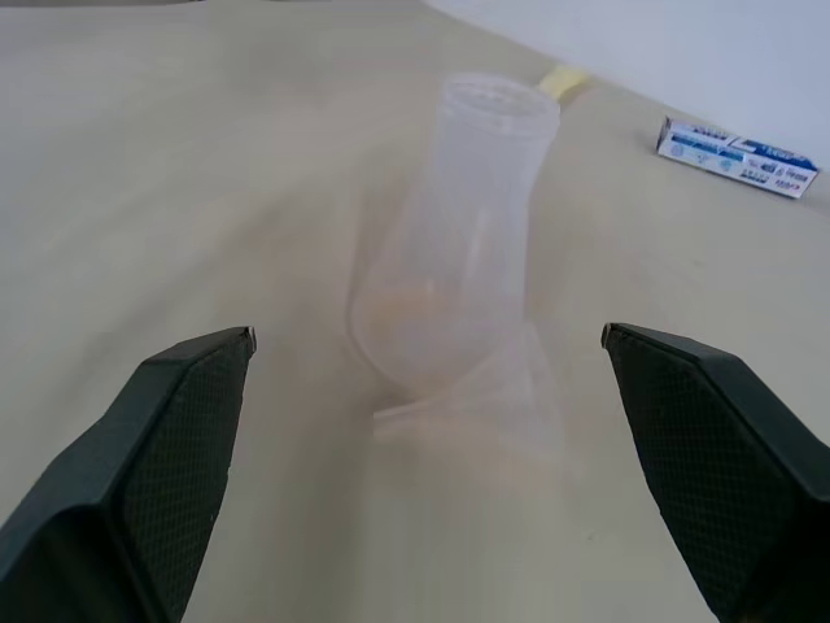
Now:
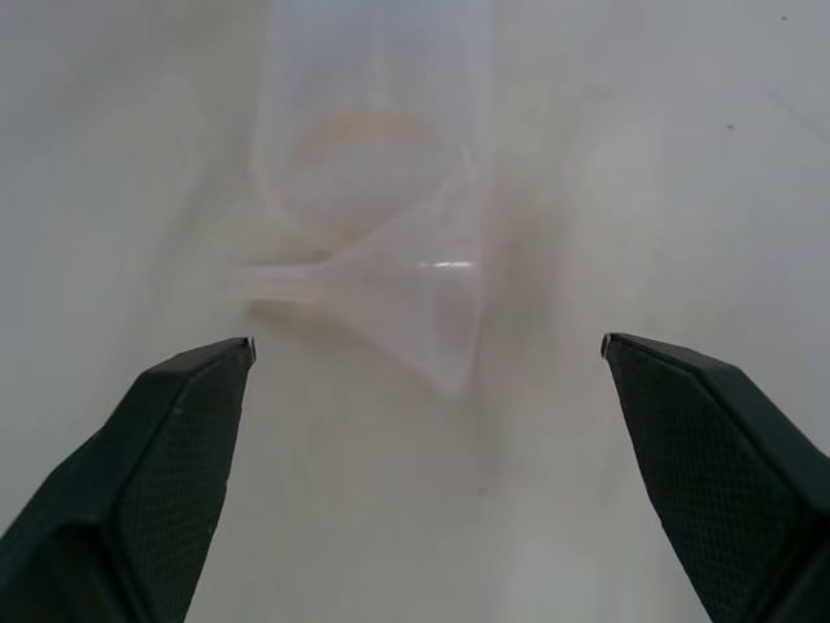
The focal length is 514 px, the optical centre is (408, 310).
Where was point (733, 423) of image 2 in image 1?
on the gripper
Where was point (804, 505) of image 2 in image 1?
on the gripper
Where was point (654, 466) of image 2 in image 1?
on the gripper
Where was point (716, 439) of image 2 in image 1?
on the gripper
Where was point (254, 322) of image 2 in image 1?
[448, 472]
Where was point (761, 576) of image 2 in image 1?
on the gripper
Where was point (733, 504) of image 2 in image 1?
on the gripper
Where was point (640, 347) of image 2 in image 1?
on the gripper
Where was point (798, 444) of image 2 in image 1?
on the gripper
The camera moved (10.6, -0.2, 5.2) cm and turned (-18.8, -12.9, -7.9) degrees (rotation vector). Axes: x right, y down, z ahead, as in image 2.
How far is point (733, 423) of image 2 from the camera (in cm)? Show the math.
In image 1: it moves with the camera, so can't triangulate
Estimated depth ≈ 6.5 cm
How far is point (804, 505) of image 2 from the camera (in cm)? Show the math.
In image 1: it moves with the camera, so can't triangulate
Estimated depth ≈ 5.6 cm
